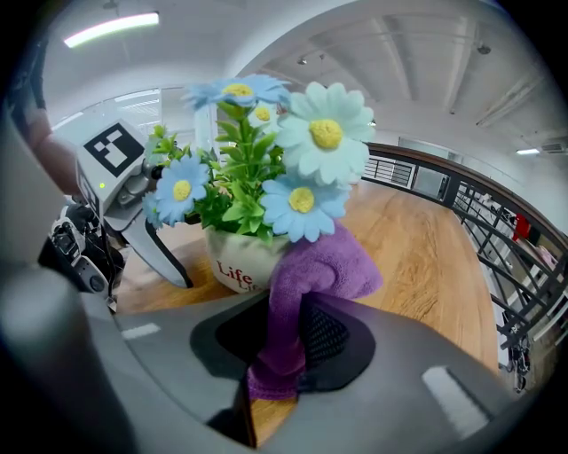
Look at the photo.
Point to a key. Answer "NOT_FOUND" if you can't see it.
NOT_FOUND

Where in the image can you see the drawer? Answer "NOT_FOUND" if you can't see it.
NOT_FOUND

